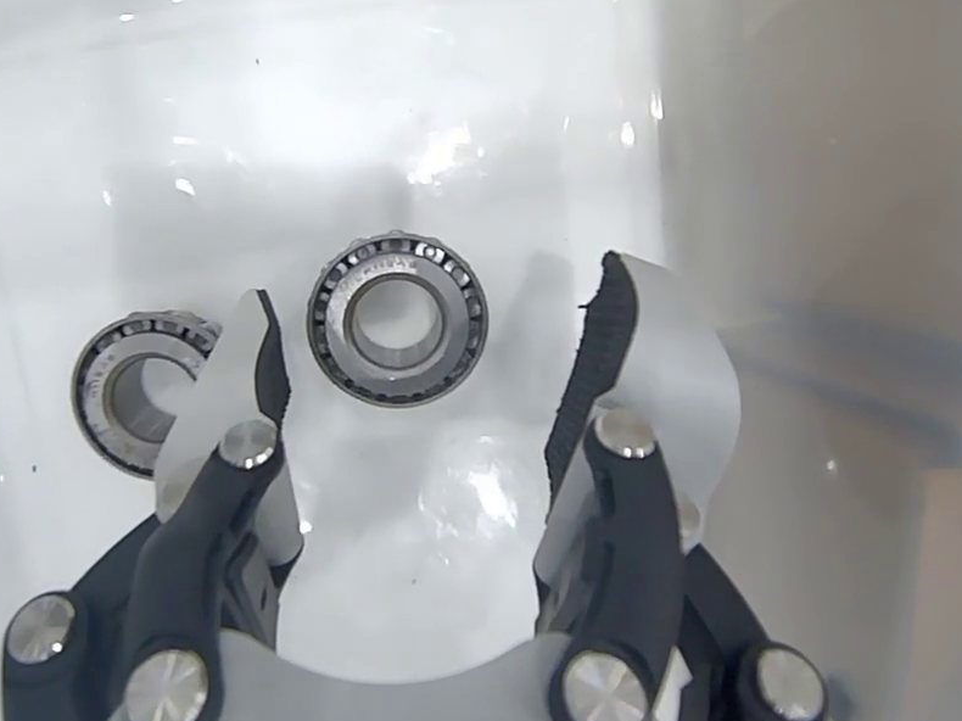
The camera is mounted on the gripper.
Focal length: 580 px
Question: How much jaw opening does the small metal bearing at 396,318 require, in millimeters? A rough figure will do.
Answer: About 37 millimeters

